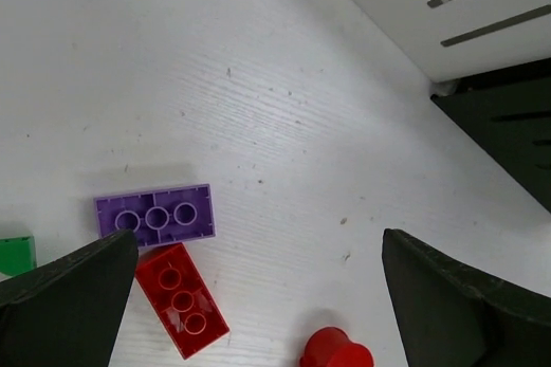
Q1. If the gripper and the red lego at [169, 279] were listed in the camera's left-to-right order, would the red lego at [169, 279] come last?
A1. no

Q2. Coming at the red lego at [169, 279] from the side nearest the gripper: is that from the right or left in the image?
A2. right

